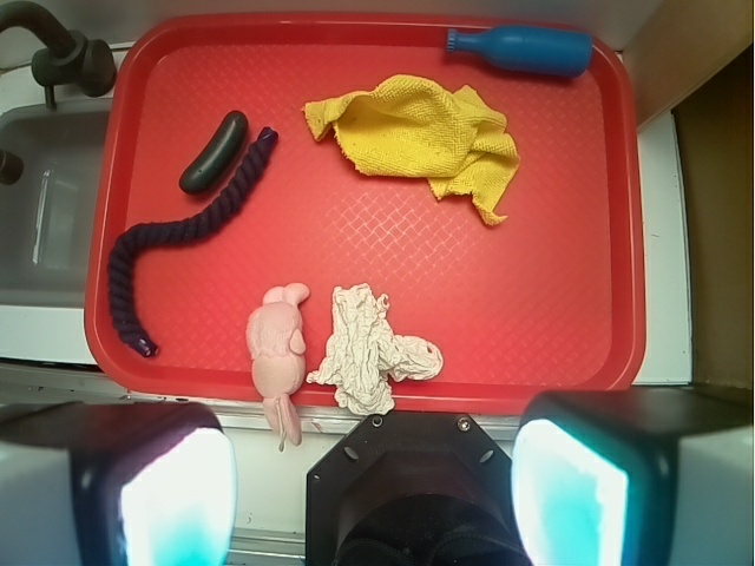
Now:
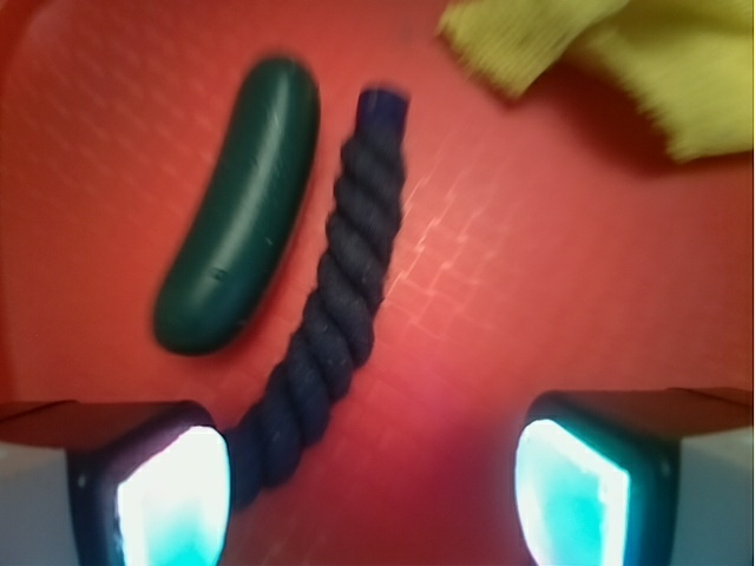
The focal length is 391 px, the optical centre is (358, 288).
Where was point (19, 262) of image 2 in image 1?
[141, 155]
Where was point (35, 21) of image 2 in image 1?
[165, 66]
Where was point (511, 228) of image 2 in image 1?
[301, 185]
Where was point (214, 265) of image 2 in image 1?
[200, 169]
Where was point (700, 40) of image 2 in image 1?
[386, 131]
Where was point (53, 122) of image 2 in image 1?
[164, 110]
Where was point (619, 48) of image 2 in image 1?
[338, 129]
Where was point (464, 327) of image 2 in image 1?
[274, 212]
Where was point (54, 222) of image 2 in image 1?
[157, 145]
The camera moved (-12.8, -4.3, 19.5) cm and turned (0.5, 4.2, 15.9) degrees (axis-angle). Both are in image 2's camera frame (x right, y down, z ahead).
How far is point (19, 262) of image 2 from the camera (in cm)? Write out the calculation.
In image 1: (141, 155)
Lens distortion: too large to triangulate
Depth: about 10.5 cm
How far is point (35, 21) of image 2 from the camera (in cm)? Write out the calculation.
In image 1: (165, 66)
Lens distortion: too large to triangulate
Depth: about 11.3 cm
